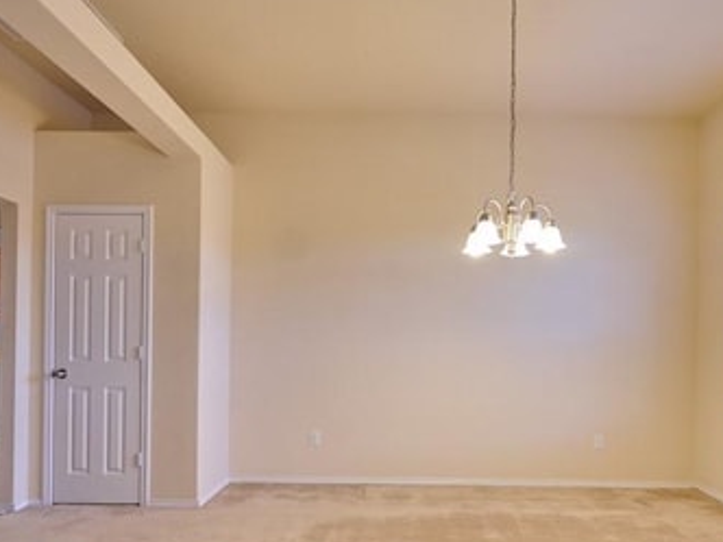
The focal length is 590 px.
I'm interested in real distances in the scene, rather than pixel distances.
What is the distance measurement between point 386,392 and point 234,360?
1.35 m

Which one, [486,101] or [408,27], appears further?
[486,101]

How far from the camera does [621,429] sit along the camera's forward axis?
4.87 meters

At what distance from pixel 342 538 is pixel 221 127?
141 inches

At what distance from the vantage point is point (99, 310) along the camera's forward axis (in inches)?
178

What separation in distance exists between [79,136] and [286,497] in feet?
10.2

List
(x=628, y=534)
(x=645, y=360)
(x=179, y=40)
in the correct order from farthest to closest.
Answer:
(x=645, y=360), (x=179, y=40), (x=628, y=534)

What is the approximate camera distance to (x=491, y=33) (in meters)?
3.90

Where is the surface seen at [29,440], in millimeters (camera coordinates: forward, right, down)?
(4393, -2405, 1261)

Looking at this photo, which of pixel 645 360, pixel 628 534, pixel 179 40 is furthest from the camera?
pixel 645 360

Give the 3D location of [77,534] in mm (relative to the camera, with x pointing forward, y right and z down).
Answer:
(3693, -1775, 1668)

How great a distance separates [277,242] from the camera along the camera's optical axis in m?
5.25

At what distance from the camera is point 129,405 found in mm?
4407

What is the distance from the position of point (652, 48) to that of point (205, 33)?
292 centimetres

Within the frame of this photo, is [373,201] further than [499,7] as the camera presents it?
Yes

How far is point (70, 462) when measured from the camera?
440 centimetres

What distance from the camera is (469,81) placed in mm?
4597

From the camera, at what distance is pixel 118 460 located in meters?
4.38

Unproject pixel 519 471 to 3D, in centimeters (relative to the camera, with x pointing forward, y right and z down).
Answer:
(488, 137, 174)

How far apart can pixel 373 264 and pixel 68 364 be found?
2474 mm

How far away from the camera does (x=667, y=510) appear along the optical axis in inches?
160

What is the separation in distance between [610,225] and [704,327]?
1176mm

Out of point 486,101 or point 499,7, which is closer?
point 499,7
